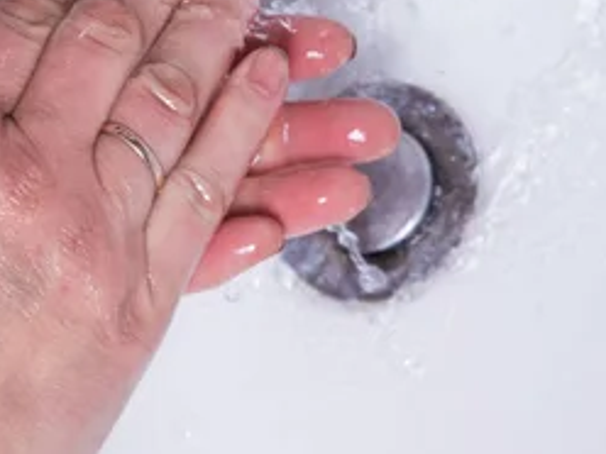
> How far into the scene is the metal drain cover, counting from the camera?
I'd say 0.742 m.
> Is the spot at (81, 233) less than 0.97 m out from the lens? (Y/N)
Y
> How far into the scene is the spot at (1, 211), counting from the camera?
0.655 m or so.
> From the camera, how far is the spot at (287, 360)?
The depth is 0.734 m.
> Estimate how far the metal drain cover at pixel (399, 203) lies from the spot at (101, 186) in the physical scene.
Around 0.116 m, point to point.
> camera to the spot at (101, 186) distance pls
Maybe 0.664 m.
